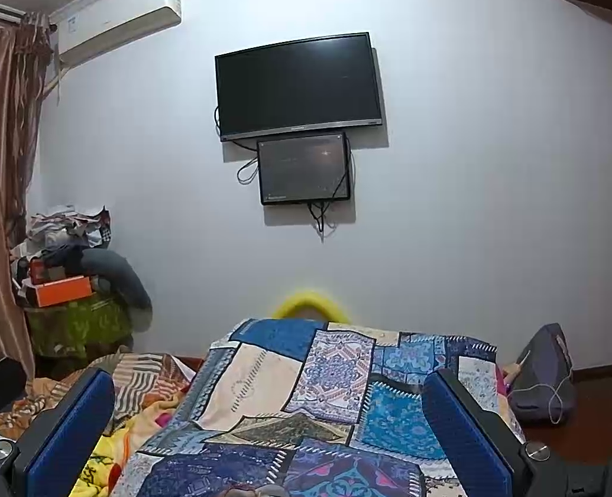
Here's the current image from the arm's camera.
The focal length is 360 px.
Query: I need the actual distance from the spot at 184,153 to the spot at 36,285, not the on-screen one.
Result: around 100 cm
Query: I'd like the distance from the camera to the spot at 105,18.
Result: around 154 cm
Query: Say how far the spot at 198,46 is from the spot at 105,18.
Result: around 64 cm
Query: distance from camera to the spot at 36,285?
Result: around 143 cm
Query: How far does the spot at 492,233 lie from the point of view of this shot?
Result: around 149 cm
